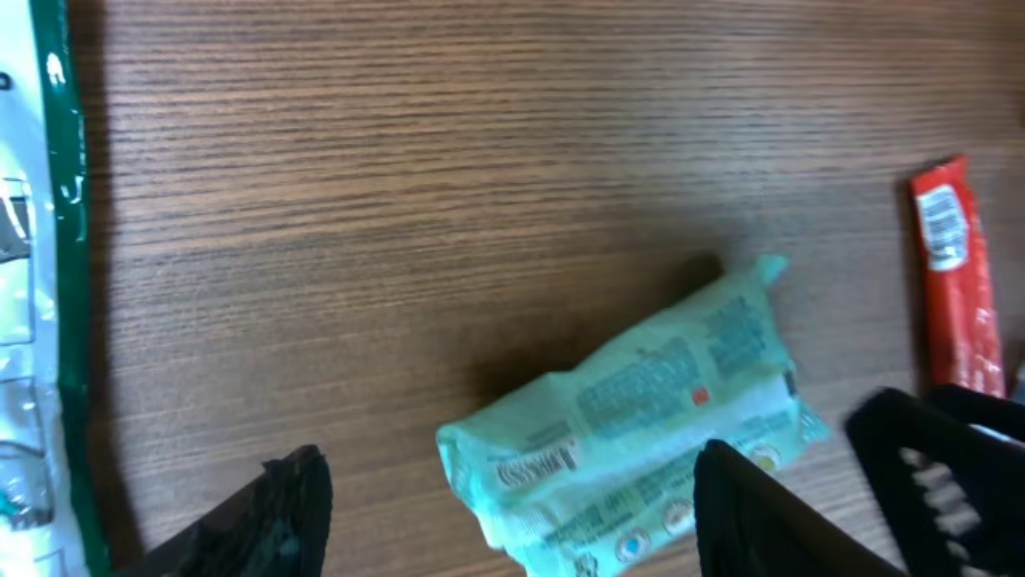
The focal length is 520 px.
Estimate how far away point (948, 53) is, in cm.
19.6
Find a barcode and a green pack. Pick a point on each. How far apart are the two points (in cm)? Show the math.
Barcode: at (945, 225), depth ≈ 20.4 cm
Green pack: at (567, 462), depth ≈ 16.2 cm
Difference in the image plane ≈ 17.3 cm
Depth difference = 20.4 - 16.2 = 4.2 cm
Straight-line distance = √(difference in the image plane² + depth difference²) = √(17.3² + 4.2²) = 17.8 cm
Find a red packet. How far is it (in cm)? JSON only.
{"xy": [955, 255], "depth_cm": 20.7}
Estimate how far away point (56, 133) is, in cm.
12.1
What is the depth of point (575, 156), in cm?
16.5
